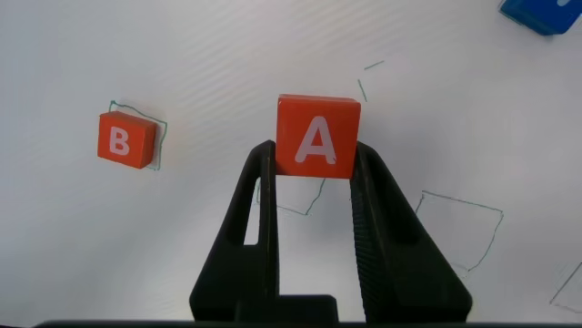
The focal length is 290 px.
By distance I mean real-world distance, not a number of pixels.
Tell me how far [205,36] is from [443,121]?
15.4 centimetres

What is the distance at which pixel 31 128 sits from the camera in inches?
8.03

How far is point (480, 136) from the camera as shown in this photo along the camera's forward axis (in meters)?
0.18

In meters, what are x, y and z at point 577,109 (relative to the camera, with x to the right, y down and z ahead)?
(0.173, -0.032, 0.172)

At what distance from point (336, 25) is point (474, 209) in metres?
0.15

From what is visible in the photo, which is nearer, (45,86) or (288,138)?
(288,138)

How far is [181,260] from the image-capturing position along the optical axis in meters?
0.23

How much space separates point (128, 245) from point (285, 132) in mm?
188

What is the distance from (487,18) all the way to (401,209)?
0.14 metres

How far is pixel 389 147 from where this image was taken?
0.19 meters

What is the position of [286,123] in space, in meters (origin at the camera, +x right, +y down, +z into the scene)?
(0.001, -0.014, 0.107)

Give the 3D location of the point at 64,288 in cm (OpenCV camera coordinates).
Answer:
(-18.9, 10.7, 24.8)

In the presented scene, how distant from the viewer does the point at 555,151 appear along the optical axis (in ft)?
0.59

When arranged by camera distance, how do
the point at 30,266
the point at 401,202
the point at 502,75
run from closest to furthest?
1. the point at 401,202
2. the point at 502,75
3. the point at 30,266

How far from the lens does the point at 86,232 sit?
228 millimetres

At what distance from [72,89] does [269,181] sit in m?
0.17

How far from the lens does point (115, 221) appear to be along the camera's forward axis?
0.22 m

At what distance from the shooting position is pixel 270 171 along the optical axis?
4.16 inches

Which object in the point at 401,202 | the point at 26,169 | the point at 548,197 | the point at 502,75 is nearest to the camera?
the point at 401,202

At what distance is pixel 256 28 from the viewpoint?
172 millimetres

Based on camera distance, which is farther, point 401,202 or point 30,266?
point 30,266

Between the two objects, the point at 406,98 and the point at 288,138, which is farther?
the point at 406,98

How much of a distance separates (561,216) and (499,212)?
4.0 centimetres
